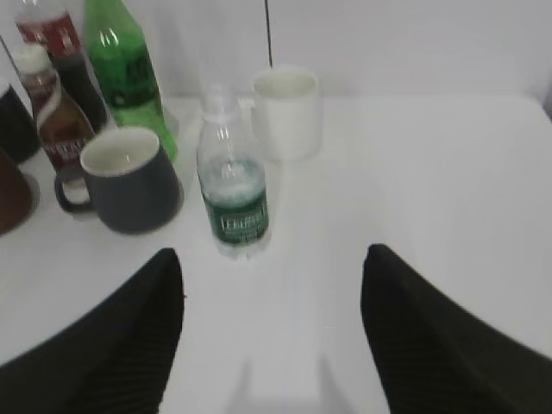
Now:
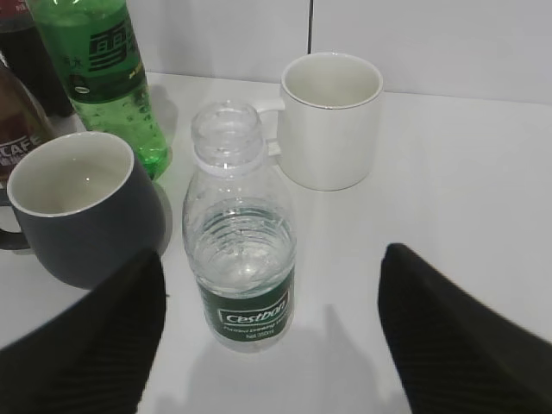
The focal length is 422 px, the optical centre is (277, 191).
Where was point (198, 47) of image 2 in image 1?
[191, 72]
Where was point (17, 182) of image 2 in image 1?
[86, 157]
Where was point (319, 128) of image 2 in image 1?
[280, 116]
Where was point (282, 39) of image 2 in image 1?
[253, 62]
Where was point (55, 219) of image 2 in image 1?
[112, 179]
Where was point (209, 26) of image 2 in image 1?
[198, 56]
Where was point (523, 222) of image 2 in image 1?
[422, 170]
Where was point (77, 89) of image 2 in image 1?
[117, 99]
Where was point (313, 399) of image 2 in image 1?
[284, 277]
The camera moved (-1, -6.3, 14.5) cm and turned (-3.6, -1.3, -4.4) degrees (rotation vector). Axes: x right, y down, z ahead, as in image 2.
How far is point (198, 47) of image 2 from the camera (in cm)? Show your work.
In image 1: (191, 72)
Lens distortion: small
With the camera's turn undone = (191, 72) rotated by (3.6, 1.3, 4.4) degrees = (210, 37)
Parallax in x = 210 - 198 = 12 px
Pixels from centre = 210 - 277 = -67 px
Depth = (focal length * move right - pixels from centre * move ahead) / parallax = (422 * (-1) - (-67) * 14.5) / 12 = (-422 - (-971.5)) / 12 = 549.5 / 12 = 45.8 cm
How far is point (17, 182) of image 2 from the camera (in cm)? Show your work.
In image 1: (86, 157)
Lens distortion: small
With the camera's turn undone = (86, 157) rotated by (3.6, 1.3, 4.4) degrees = (100, 116)
Parallax in x = 100 - 17 = 83 px
Pixels from centre = 100 - 277 = -177 px
Depth = (focal length * move right - pixels from centre * move ahead) / parallax = (422 * (-1) - (-177) * 14.5) / 83 = (-422 - (-2566.5)) / 83 = 2144.5 / 83 = 25.8 cm
